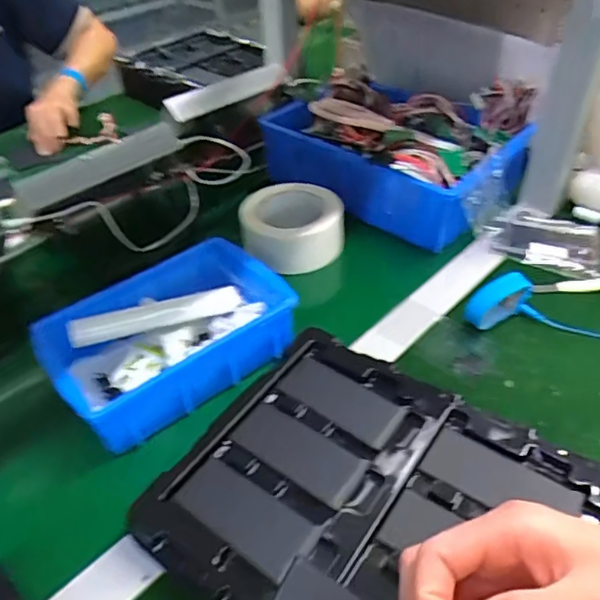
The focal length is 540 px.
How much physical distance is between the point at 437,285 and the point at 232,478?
30.6 cm

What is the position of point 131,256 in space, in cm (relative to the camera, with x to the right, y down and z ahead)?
(-20.3, -5.2, 65.2)

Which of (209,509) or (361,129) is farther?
(361,129)

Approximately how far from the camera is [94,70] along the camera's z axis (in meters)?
1.031

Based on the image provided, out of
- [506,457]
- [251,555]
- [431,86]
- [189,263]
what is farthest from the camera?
[431,86]

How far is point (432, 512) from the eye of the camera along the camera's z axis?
358 millimetres

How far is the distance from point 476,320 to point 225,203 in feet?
1.093

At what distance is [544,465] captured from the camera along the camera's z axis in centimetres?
37.6

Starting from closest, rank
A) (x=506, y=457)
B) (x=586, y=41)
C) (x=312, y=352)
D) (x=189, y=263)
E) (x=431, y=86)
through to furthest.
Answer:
(x=506, y=457), (x=312, y=352), (x=189, y=263), (x=586, y=41), (x=431, y=86)

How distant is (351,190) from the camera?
0.613 meters

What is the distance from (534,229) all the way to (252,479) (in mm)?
429

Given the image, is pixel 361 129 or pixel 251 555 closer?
pixel 251 555

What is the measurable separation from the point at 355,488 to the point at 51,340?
0.273 meters

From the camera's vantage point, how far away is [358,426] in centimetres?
41.2

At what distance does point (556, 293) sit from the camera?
548 mm

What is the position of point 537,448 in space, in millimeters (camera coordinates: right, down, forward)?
(169, 105, 383)

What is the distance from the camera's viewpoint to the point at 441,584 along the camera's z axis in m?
0.231

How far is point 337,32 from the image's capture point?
2.748 feet

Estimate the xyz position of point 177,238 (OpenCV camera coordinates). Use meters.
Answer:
(-0.147, -0.073, 0.646)

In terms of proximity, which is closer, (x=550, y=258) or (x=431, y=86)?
(x=550, y=258)

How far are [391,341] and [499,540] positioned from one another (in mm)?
291

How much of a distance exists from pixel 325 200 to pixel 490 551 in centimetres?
44.3

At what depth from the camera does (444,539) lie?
0.241 metres
